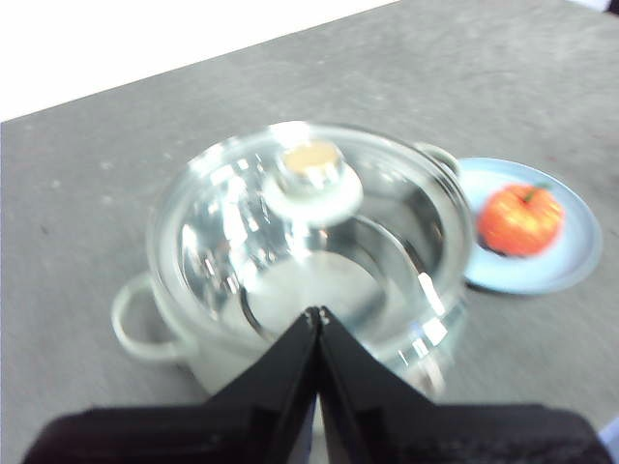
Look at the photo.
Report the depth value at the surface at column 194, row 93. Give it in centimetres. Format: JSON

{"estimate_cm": 72.3}

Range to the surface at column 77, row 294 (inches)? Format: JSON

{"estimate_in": 18.1}

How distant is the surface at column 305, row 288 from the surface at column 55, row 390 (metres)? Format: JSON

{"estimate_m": 0.241}

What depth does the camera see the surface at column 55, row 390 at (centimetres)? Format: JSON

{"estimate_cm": 39.2}

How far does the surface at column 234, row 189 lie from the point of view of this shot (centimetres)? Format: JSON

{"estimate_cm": 39.8}

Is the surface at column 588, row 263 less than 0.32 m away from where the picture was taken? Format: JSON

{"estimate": false}

